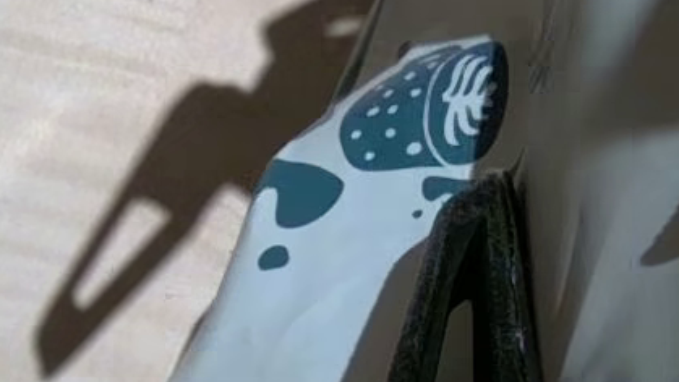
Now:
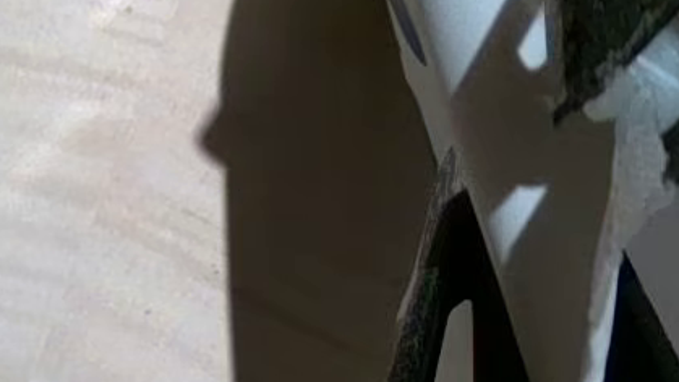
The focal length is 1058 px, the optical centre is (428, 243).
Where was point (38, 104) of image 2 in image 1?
[60, 90]
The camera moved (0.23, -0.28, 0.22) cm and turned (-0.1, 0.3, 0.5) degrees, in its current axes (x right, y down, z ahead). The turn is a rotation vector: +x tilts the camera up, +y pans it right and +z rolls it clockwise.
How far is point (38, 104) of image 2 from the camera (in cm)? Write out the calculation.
Same point in image 1: (60, 90)
Lens distortion: small
With the camera's turn undone = (60, 90) rotated by (0.1, -0.3, -0.5) degrees = (52, 91)
Shift in x = 52 - 38 = 14 px
Pixels from centre = 52 - 428 = -376 px
Depth = (focal length * move right - pixels from centre * move ahead) / shift = (1058 * 0.23 - (-376) * 0.22) / 14 = (243.34 - (-82.72)) / 14 = 326.06 / 14 = 23.3 cm
